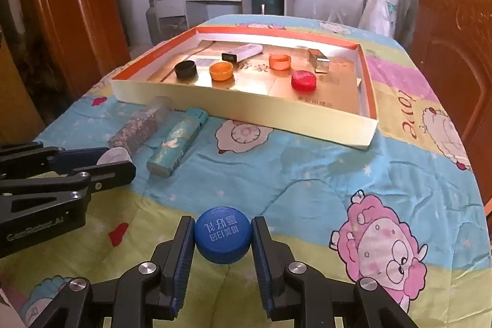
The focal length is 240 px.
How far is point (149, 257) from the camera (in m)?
0.136
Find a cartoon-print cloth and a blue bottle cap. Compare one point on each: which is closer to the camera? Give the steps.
Cartoon-print cloth: pixel (395, 213), depth ≈ 13.6 cm
Blue bottle cap: pixel (223, 232), depth ≈ 11.1 cm
Comparison: 11.1 < 13.6
Closer to the camera: blue bottle cap
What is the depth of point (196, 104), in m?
0.230
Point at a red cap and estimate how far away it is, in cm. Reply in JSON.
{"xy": [302, 80], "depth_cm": 24.1}
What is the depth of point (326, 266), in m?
0.121
